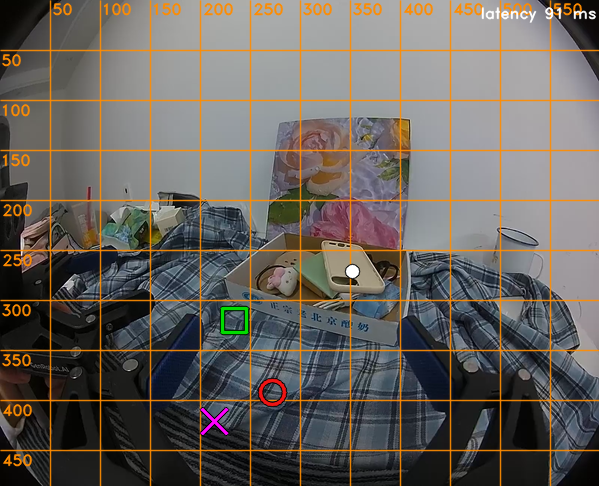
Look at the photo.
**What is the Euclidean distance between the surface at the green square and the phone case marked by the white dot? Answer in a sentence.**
Taking depth into account, the surface at the green square and the phone case marked by the white dot are 6.7 in apart.

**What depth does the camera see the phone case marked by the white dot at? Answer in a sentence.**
The camera is separated from the phone case marked by the white dot by 12.1 in.

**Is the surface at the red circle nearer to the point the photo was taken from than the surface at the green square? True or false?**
True

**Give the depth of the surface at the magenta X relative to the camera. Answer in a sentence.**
From the look of it, the surface at the magenta X is 5.8 in from the camera.

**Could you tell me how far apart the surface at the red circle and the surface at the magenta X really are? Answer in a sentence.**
The 3D distance between the surface at the red circle and the surface at the magenta X comes to 2.5 in.

